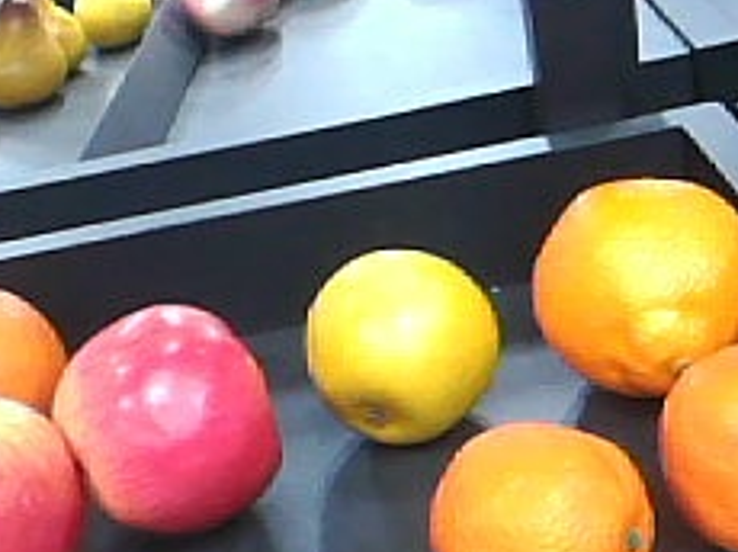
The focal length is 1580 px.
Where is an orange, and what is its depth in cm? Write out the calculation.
Pixel: (537, 515)
Edges: (431, 529), (652, 529)
Apparent span = 652 - 431 = 221 px
Real span ≈ 7.4 cm
Depth = focal length × real span / apparent span = 1580 × 7.4 / 221 = 52.9 cm
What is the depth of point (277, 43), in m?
1.329
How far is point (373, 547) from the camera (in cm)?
63.2
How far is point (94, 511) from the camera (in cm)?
70.5
